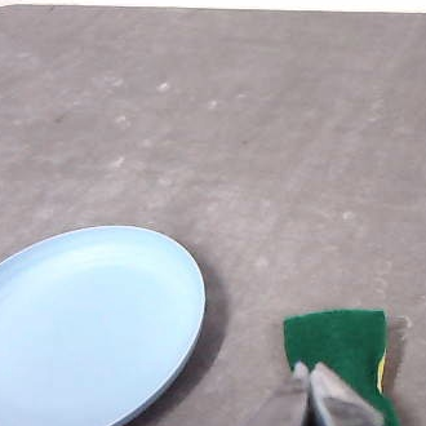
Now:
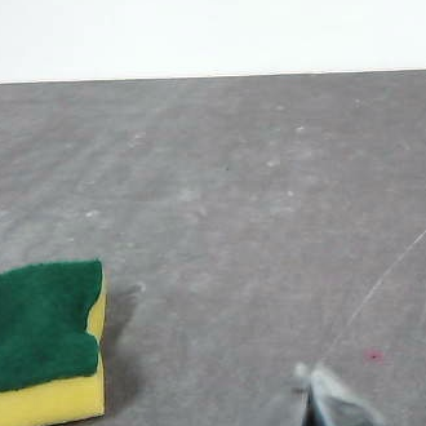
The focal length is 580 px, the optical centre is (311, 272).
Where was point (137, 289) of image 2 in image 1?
[404, 324]
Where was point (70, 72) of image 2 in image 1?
[296, 1]
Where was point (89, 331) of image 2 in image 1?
[379, 384]
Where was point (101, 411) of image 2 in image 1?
out of view
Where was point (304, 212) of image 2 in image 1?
out of view
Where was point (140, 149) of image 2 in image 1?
[381, 126]
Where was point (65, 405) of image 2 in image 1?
out of view
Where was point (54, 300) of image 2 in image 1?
[353, 356]
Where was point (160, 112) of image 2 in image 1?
[395, 70]
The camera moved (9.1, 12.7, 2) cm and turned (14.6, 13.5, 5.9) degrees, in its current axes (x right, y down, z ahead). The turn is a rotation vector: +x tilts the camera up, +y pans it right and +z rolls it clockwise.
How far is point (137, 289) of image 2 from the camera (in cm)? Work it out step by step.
In image 1: (404, 324)
Lens distortion: small
Corrected for the turn = (404, 324) rotated by (-14.6, -13.5, -5.9) degrees = (280, 476)
Shift in y = 476 − 289 = 187 px
Pixels from centre = 476 − 272 = 204 px
Depth = (focal length × move down − pixels from centre × move ahead) / shift = (580 × 12.7 − 204 × 2) / 187 = (7366 − 408) / 187 = 6958 / 187 = 37.2 cm
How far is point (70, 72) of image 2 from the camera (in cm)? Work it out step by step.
In image 1: (296, 1)
Lens distortion: small
Corrected for the turn = (296, 1) rotated by (-14.6, -13.5, -5.9) degrees = (143, 168)
Shift in y = 168 − 72 = 96 px
Pixels from centre = 168 − 272 = -104 px
Depth = (focal length × move down − pixels from centre × move ahead) / shift = (580 × 12.7 − (-104) × 2) / 96 = (7366 − (-208)) / 96 = 7574 / 96 = 78.9 cm
